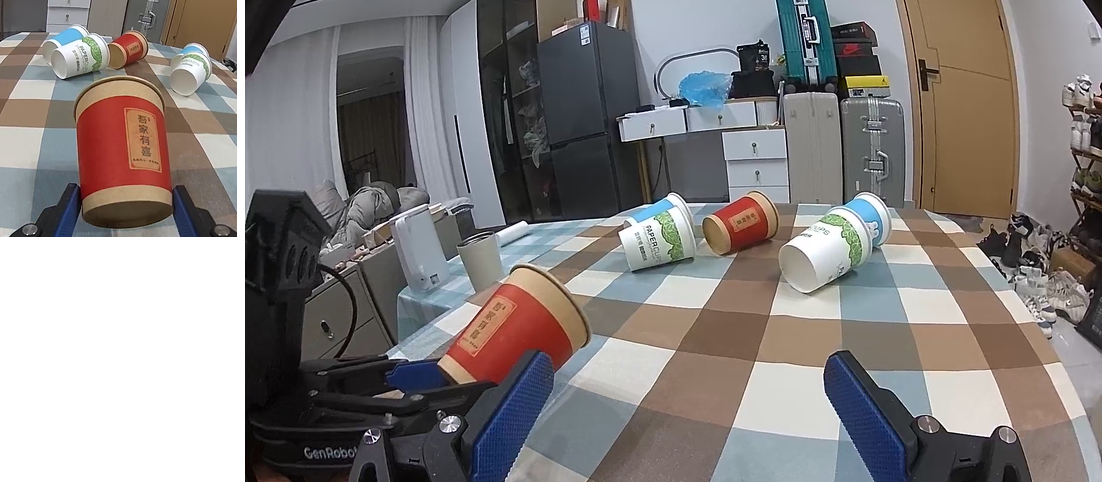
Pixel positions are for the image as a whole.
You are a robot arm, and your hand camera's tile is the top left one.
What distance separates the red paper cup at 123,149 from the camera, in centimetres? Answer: 12
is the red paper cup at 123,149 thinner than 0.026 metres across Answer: no
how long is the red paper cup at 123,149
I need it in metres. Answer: 0.11
